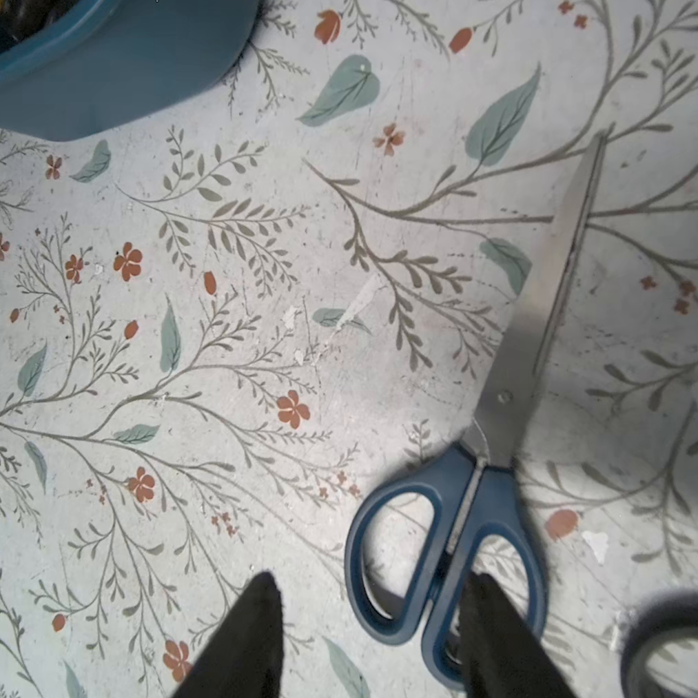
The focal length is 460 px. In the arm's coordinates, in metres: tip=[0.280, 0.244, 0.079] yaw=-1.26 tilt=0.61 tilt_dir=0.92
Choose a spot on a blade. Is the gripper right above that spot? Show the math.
Blade: at (504, 405)
Where the gripper would land: (447, 505)
Gap right in the picture ~ 0.017 m
Gap up in the picture ~ 0.031 m
Picture right, in the arm's axes = (cos(yaw), sin(yaw)) = (cos(-1.26), sin(-1.26)) = (0.306, -0.952)
Picture up, in the arm's axes = (-sin(yaw), cos(yaw)) = (0.952, 0.306)
Move = gap right * picture right + gap up * picture up = 0.017 * (0.306, -0.952) + 0.031 * (0.952, 0.306) = (0.035, -0.007) m
Goal = tip + move = (0.280, 0.244) + (0.035, -0.007) = (0.315, 0.237) m
Length of the move = sqrt(0.035**2 + (-0.007)**2) = 0.036 m
Lined up (within 0.02 m)? 0.036 >= 0.02, so no
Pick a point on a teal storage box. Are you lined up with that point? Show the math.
Teal storage box: at (151, 38)
Where the gripper would land: (447, 505)
Gap right in the picture ~ -0.092 m
Gap up in the picture ~ 0.142 m
Picture right, in the arm's axes = (cos(yaw), sin(yaw)) = (cos(-1.26), sin(-1.26)) = (0.306, -0.952)
Picture up, in the arm's axes = (-sin(yaw), cos(yaw)) = (0.952, 0.306)
Move = gap right * picture right + gap up * picture up = -0.092 * (0.306, -0.952) + 0.142 * (0.952, 0.306) = (0.107, 0.131) m
Goal = tip + move = (0.280, 0.244) + (0.107, 0.131) = (0.387, 0.375) m
Length of the move = sqrt(0.107**2 + 0.131**2) = 0.169 m
Lined up (within 0.02 m)? 0.169 >= 0.02, so no
